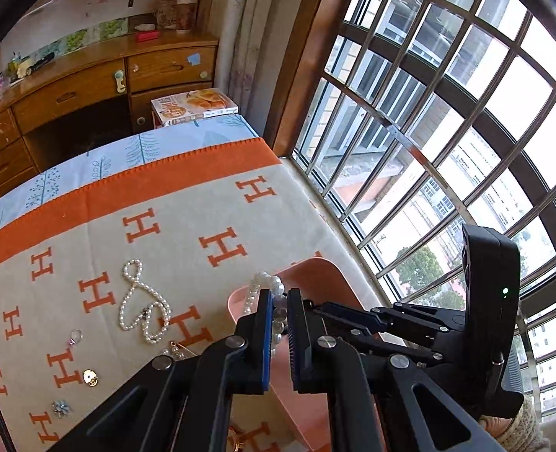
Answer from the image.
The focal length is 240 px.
Query: What's the additional depth of point [307, 138] compared with point [182, 320]?
Result: That's about 662 millimeters.
Query: Distance from point [307, 138] to point [195, 410]?
Result: I'd say 941 millimeters.
Query: Estimate the real-world distance between point [91, 158] and point [75, 214].
Result: approx 131 millimeters
Query: Estimate the distance from the camera to point [375, 72].
Result: Around 514 millimeters.
Query: Give the depth of point [195, 410] relative to the camera.
Result: Point [195, 410] sits about 44 millimeters away.
Query: Between point [91, 158] and point [75, 214], which is nearer the lens?
Result: Looks like point [75, 214].
Query: Let me know the depth of point [202, 116].
Result: Around 610 millimeters.
